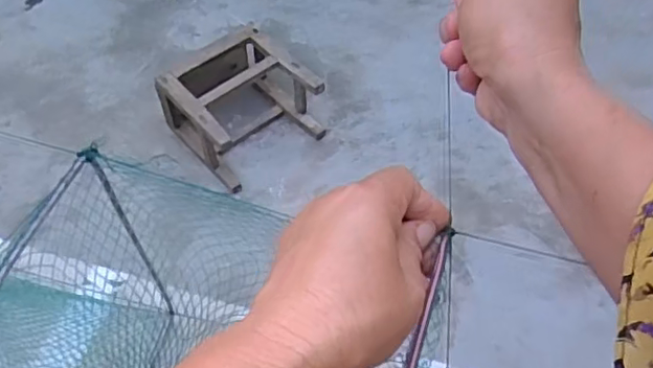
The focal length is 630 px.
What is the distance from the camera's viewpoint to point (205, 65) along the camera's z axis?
1608 mm

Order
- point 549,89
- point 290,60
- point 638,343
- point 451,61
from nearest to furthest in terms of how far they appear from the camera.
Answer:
point 638,343 < point 549,89 < point 451,61 < point 290,60

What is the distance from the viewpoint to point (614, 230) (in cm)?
23.5

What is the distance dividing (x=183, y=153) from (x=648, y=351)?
4.914 feet

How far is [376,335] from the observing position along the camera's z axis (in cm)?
23.6

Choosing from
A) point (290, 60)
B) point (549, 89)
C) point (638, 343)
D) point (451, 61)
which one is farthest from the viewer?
point (290, 60)

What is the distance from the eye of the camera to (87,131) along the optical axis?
1.630 m

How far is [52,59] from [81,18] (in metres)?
0.171

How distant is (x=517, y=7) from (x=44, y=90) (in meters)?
1.700

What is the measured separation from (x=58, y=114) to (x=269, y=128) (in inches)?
22.42

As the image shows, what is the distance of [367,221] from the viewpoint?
0.820ft

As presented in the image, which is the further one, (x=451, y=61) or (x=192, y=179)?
(x=192, y=179)

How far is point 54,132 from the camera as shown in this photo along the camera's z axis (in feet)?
5.418

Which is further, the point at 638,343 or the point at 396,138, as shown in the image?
the point at 396,138

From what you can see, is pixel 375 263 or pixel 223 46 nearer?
pixel 375 263

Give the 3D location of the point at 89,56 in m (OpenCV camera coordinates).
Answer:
(-0.673, -0.361, 1.785)

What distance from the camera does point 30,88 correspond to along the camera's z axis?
1.748 m

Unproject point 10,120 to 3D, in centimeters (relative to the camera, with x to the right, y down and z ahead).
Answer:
(-84.7, -17.0, 168.7)

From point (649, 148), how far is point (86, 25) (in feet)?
6.257

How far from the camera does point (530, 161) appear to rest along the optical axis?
0.276 metres

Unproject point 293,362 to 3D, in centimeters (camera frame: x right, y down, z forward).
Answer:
(-1.1, 6.2, 21.7)

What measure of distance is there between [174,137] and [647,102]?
119.9 cm

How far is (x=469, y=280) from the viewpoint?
4.475ft
